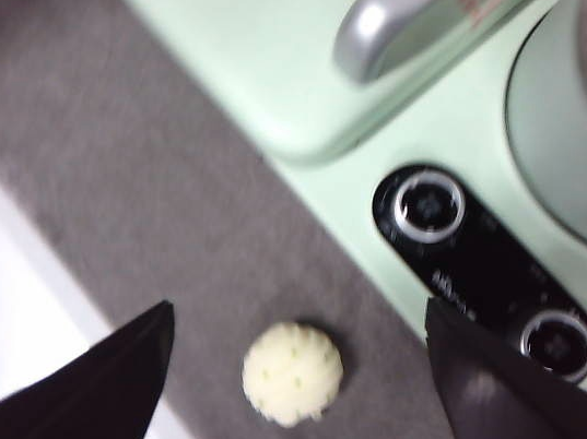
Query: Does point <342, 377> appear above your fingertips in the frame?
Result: no
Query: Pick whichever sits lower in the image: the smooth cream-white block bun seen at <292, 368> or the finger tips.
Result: the smooth cream-white block bun seen at <292, 368>
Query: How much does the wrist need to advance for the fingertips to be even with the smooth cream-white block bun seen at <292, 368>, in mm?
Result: 114 mm
